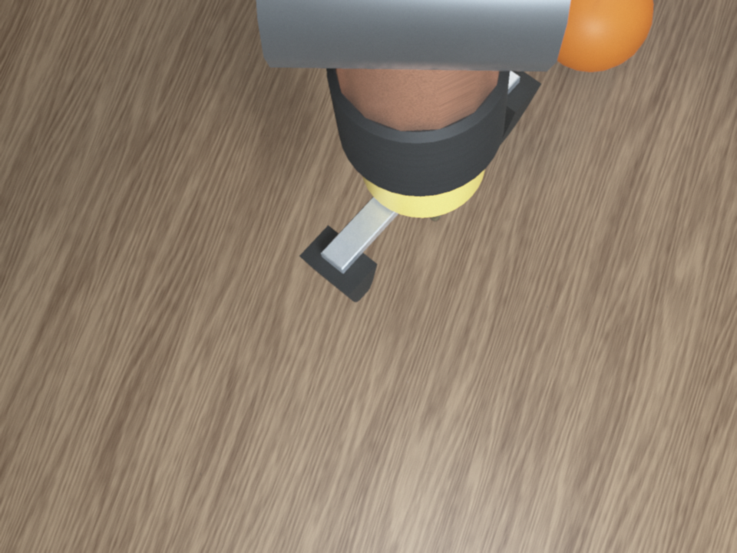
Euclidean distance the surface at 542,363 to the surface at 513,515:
98 mm
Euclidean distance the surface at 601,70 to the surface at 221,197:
264 mm
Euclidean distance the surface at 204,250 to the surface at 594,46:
283 mm
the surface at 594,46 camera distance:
643 mm
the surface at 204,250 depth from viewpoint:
677 mm
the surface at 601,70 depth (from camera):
670 mm
